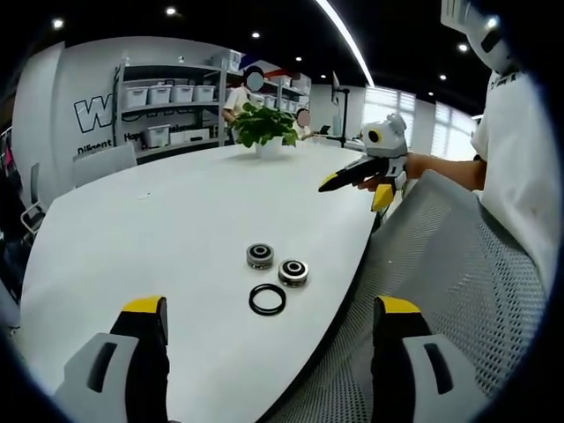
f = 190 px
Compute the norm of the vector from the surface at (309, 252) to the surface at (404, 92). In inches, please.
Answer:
Roughly 245.6 inches in a straight line.
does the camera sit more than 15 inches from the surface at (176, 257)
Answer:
no
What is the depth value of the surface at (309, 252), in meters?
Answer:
Maybe 0.307 meters.
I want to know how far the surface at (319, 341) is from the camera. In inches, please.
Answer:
It's about 6.6 inches away.
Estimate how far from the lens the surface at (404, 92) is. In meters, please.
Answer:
Maybe 3.686 meters.
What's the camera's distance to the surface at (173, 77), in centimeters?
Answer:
It's 184.1 centimeters away.
